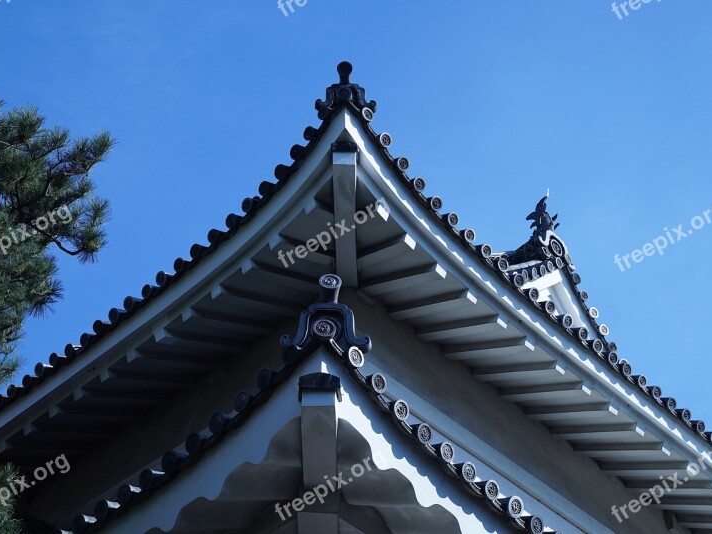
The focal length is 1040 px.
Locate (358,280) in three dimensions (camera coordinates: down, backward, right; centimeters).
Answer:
(12, -962, 2)

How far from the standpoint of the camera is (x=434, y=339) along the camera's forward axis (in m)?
10.1

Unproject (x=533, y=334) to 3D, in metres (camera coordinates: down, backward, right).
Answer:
(0.62, -9.51, 1.62)

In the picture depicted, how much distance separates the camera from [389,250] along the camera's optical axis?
898 centimetres

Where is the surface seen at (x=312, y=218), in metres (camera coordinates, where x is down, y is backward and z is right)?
(-0.40, -8.70, -0.36)

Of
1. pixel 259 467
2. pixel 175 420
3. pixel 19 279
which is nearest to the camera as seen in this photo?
pixel 259 467

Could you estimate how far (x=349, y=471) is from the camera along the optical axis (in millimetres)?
7051

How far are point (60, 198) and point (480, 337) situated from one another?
13.2 ft

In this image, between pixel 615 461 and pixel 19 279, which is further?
pixel 615 461

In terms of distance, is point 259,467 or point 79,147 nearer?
point 259,467

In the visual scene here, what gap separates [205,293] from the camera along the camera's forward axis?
30.5 ft

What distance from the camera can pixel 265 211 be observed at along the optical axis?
29.0ft

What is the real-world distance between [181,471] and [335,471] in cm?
105

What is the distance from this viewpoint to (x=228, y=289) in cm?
939

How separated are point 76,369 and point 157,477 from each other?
2.89m

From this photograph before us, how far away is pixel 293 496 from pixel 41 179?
374cm

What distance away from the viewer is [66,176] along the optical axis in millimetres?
9370

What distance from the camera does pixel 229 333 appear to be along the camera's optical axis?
10.1 meters

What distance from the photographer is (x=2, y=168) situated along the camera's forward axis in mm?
8925

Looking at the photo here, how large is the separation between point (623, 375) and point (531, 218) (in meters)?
2.98

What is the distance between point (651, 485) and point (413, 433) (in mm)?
5099

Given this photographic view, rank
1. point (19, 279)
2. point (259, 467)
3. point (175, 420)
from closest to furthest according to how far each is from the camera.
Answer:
point (259, 467), point (19, 279), point (175, 420)

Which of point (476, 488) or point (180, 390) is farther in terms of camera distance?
point (180, 390)
